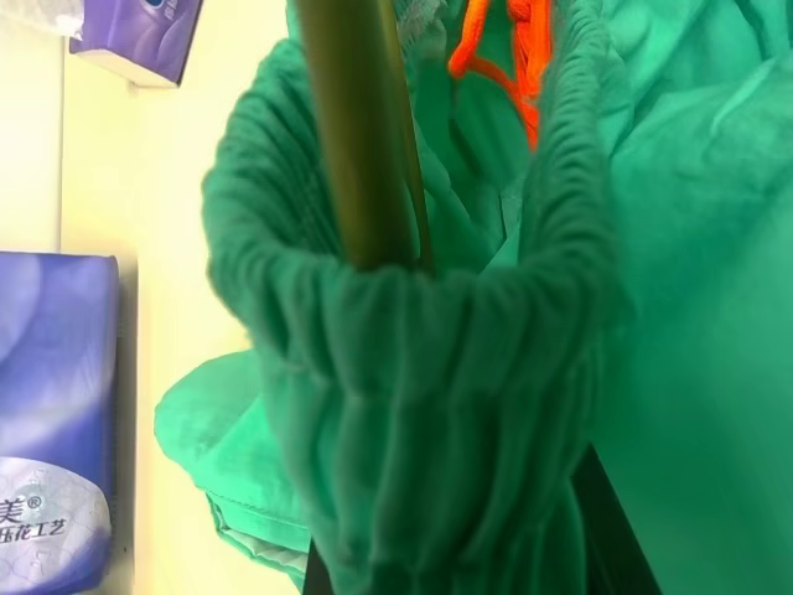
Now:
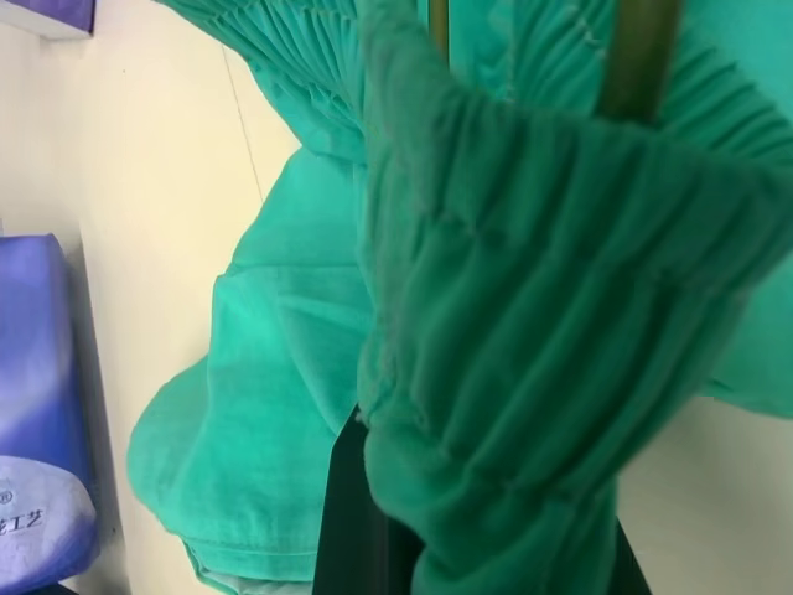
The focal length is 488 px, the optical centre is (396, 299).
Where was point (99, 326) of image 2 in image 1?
[142, 347]
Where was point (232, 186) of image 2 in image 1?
hidden
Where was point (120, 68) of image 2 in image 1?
[201, 117]
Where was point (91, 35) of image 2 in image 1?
[177, 86]
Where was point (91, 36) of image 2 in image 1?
[177, 87]
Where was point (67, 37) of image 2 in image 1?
[154, 85]
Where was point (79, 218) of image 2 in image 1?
[138, 245]
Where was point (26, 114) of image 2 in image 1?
[102, 146]
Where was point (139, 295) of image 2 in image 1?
[187, 322]
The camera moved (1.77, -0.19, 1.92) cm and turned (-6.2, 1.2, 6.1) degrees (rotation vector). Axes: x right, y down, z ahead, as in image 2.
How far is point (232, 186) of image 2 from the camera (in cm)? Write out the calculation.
Same point in image 1: hidden, so can't triangulate
Depth ~ 26.0 cm
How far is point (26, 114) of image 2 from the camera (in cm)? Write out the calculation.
Same point in image 1: (102, 146)
Lens distortion: too large to triangulate
Depth ~ 45.4 cm
